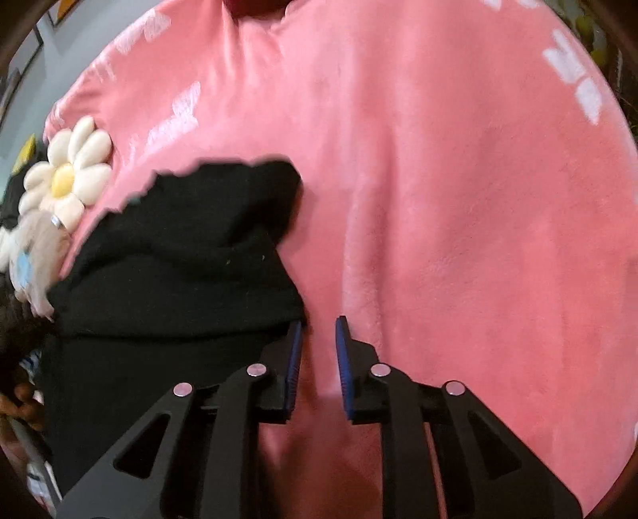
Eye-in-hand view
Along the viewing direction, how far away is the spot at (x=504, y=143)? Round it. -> The spot at (x=504, y=143) sits 5 inches from the camera.
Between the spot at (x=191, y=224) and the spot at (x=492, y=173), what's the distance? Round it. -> The segment joining the spot at (x=191, y=224) and the spot at (x=492, y=173) has a length of 9 inches.
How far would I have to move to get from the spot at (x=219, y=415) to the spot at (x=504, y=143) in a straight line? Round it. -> The 3D distance between the spot at (x=219, y=415) and the spot at (x=504, y=143) comes to 9 inches.
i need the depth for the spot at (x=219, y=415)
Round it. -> Relative to the camera, the spot at (x=219, y=415) sits at a depth of 2 inches.
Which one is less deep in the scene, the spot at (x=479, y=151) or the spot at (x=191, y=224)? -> The spot at (x=479, y=151) and the spot at (x=191, y=224) differ in depth, and the closer of them is the spot at (x=479, y=151).
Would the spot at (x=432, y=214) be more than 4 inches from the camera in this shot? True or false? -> true
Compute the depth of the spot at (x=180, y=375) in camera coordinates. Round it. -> The estimated depth of the spot at (x=180, y=375) from the camera is 5 inches.
